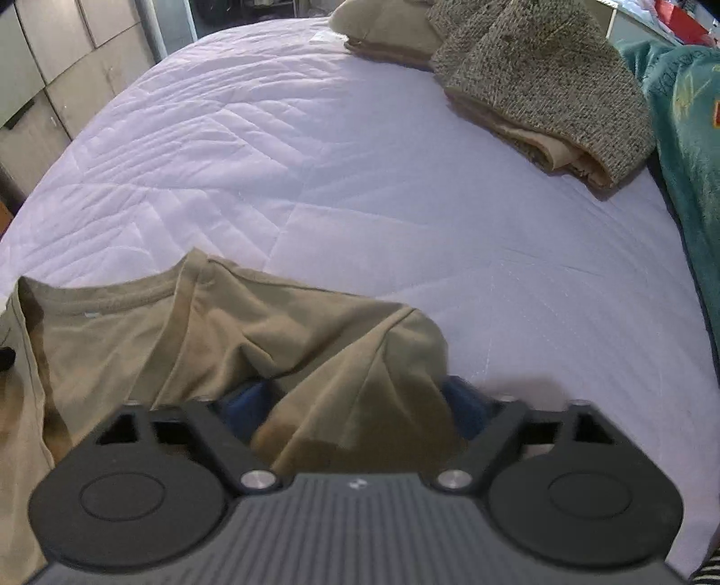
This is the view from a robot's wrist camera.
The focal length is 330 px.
farther one between the spot at column 313, row 245 and the spot at column 99, row 412 = the spot at column 313, row 245
farther one between the spot at column 252, row 309 and the spot at column 429, row 461 = the spot at column 252, row 309
farther one between the spot at column 464, row 479 and the spot at column 567, row 240 = the spot at column 567, row 240
the spot at column 505, row 51 distance to camera = 21.1 cm
the spot at column 429, row 461 distance from the spot at column 464, row 479 = 6.7 cm
